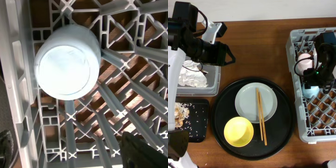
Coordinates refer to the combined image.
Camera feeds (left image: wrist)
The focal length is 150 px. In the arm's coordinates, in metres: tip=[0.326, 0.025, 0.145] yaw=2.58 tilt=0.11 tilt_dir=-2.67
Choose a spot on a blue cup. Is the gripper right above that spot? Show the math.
Blue cup: pixel (66, 65)
Spot straight below the gripper: (62, 103)
Error right in the image ≈ 0.004 m
Error up in the image ≈ 0.037 m
Image right, in the arm's axes = (cos(yaw), sin(yaw)) = (cos(2.58), sin(2.58)) = (-0.846, 0.533)
Image up, in the arm's axes = (-sin(yaw), cos(yaw)) = (-0.533, -0.846)
Move = error right × image right + error up × image up = 0.004 × (-0.846, 0.533) + 0.037 × (-0.533, -0.846) = (-0.023, -0.029) m
New position = tip + move = (0.326, 0.025) + (-0.023, -0.029) = (0.303, -0.004) m
Length of the move = √((-0.023)² + (-0.029)²) = 0.037 m
Lined up (within 0.02 m)? 0.037 ≥ 0.02, so no
